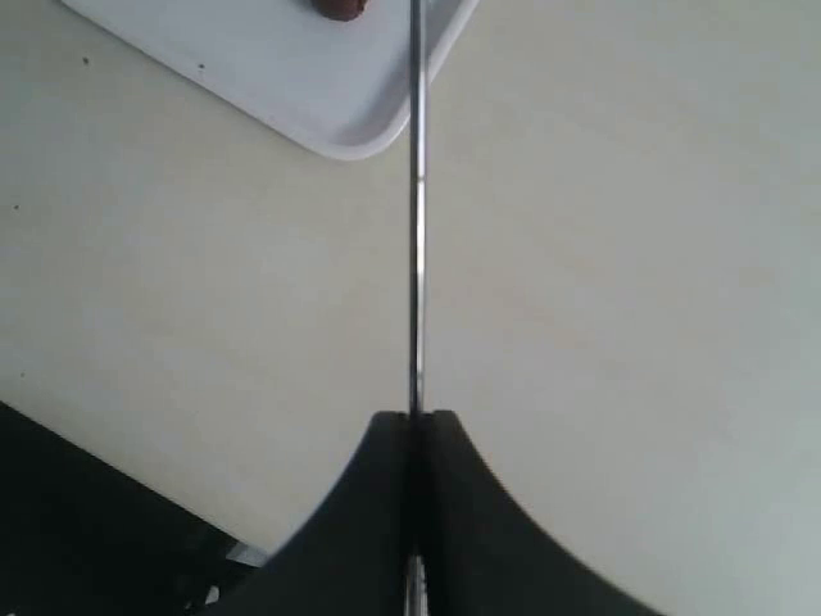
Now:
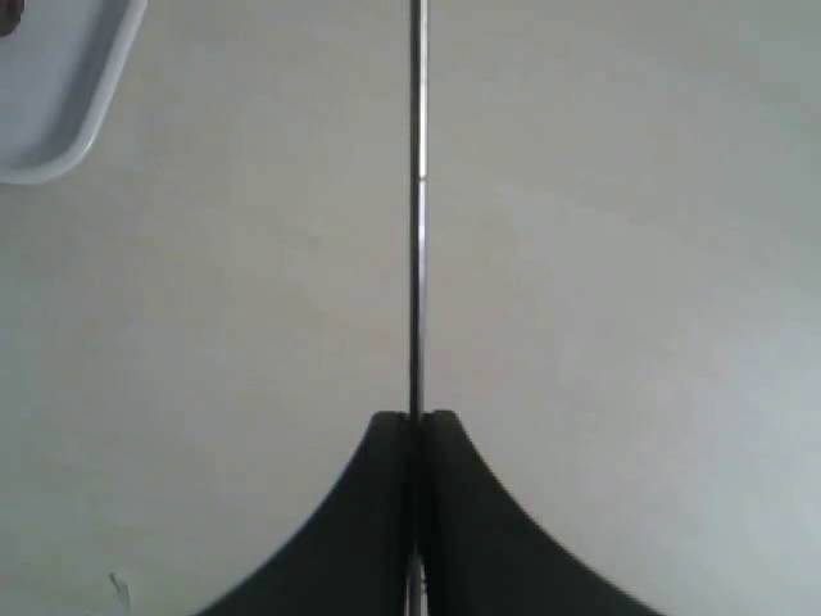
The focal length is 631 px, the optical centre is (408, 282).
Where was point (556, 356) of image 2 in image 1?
[794, 427]
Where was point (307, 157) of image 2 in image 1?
[584, 175]
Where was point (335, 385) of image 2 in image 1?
[560, 396]
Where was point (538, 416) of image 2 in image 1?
[758, 481]
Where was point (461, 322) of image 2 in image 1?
[700, 369]
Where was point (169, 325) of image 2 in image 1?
[427, 305]
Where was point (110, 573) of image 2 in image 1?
hidden
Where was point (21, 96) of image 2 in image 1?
[349, 80]
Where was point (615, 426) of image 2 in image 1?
out of view
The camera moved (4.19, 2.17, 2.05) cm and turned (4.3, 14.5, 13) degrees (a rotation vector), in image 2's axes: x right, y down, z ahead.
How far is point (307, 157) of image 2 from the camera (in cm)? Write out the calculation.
In image 1: (584, 175)
Lens distortion: small
Corrected for the turn = (584, 175) rotated by (-4.3, -14.5, -13) degrees = (398, 208)
Parallax in x = 398 - 307 = 91 px
Pixels from centre = 398 - 408 = -10 px
Depth = (focal length * move right - pixels from centre * move ahead) / parallax = (631 * 4.19 - (-10) * 2.05) / 91 = (2643.89 - (-20.5)) / 91 = 2664.39 / 91 = 29.3 cm
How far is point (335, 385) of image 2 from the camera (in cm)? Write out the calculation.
In image 1: (560, 396)
Lens distortion: small
Corrected for the turn = (560, 396) rotated by (-4.3, -14.5, -13) degrees = (426, 422)
Parallax in x = 426 - 335 = 91 px
Pixels from centre = 426 - 408 = 18 px
Depth = (focal length * move right - pixels from centre * move ahead) / parallax = (631 * 4.19 - 18 * 2.05) / 91 = (2643.89 - 36.9) / 91 = 2606.99 / 91 = 28.6 cm
